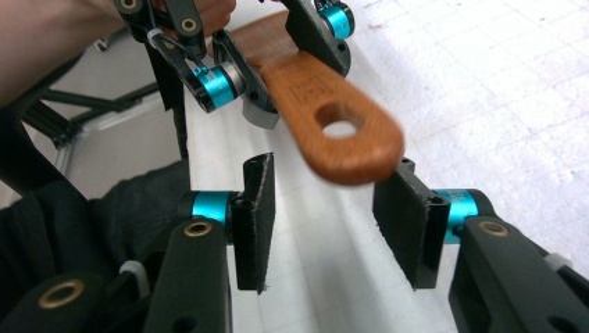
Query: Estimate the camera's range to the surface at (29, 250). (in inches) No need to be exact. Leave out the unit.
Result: 9
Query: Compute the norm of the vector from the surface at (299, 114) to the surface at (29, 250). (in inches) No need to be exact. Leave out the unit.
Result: 10
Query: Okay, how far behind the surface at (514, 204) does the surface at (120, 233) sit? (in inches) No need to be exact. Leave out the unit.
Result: 5
